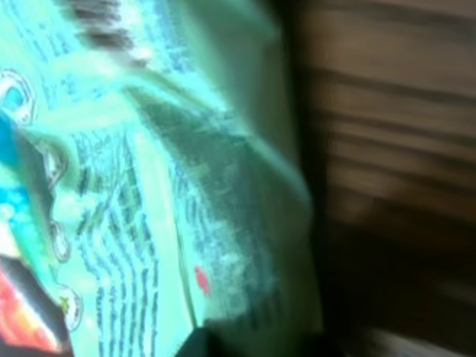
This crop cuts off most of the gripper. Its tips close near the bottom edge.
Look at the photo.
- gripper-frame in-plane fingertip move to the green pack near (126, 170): left 0.029m / up 0.035m
